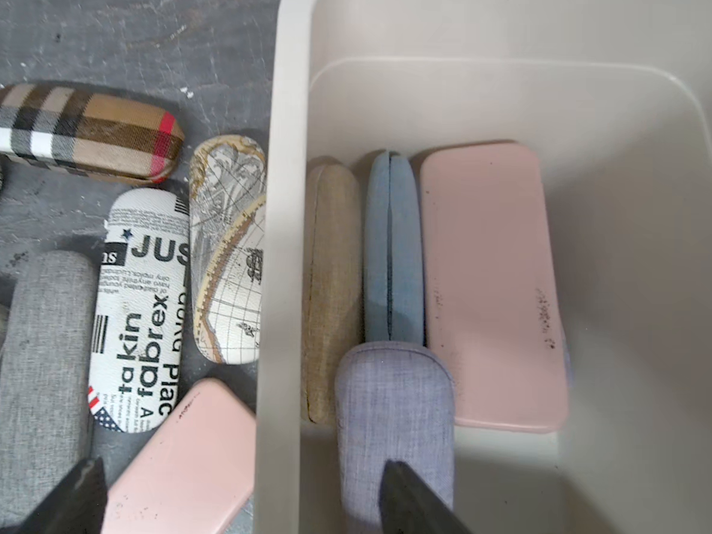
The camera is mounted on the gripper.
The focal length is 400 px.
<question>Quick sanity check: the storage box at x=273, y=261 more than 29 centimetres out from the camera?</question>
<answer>no</answer>
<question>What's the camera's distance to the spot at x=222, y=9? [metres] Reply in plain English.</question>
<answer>The spot at x=222, y=9 lies at roughly 0.336 metres from the camera.</answer>
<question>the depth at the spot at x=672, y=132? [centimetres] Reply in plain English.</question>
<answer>Measured from the camera, the spot at x=672, y=132 is 25.3 centimetres away.</answer>
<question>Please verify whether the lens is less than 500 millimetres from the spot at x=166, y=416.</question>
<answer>yes</answer>
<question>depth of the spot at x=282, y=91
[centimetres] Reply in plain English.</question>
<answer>The spot at x=282, y=91 has a depth from the camera of 14.5 centimetres.</answer>
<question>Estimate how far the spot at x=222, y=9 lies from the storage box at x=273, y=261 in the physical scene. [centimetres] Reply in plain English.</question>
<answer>The distance from the storage box at x=273, y=261 to the spot at x=222, y=9 is 31.0 centimetres.</answer>
